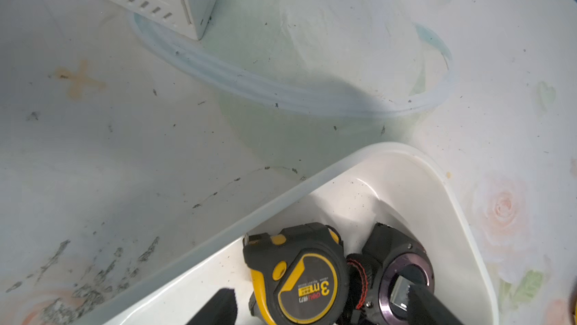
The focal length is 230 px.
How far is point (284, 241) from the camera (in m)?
0.145
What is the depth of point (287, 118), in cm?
17.7
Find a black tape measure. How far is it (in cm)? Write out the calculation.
Pixel: (295, 261)
Edges: (254, 288), (348, 277)
Apparent size = √((348 - 254)² + (288 - 277)²) = 95 px
Actual size ≈ 6.0 cm
Depth = focal length × actual size / apparent size = 230 × 6.0 / 95 = 14.5 cm
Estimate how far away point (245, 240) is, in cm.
15.2
